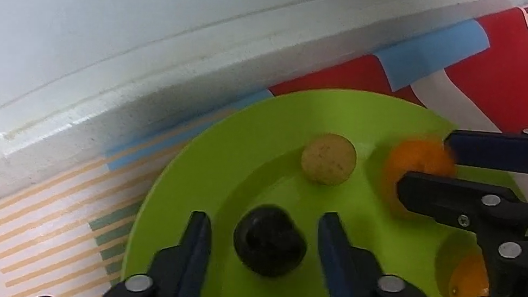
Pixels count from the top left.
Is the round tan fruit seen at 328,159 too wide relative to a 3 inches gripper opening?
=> no
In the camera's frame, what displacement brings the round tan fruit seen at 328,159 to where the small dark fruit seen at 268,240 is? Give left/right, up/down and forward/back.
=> 1.2 inches left / 1.2 inches down / 1.2 inches back
